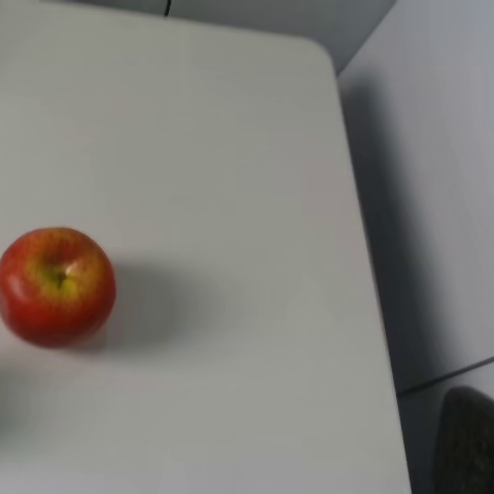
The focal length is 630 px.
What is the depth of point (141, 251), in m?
0.50
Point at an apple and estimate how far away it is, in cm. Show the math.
Position in the image: (55, 282)
Edge pixels: (55, 227), (55, 346)
Apparent size = 346 - 227 = 119 px
Physical size ≈ 7.8 cm
Depth = focal length * physical size / apparent size = 630 * 7.8 / 119 = 41.3 cm
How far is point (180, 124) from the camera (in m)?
0.57
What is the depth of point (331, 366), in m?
0.50
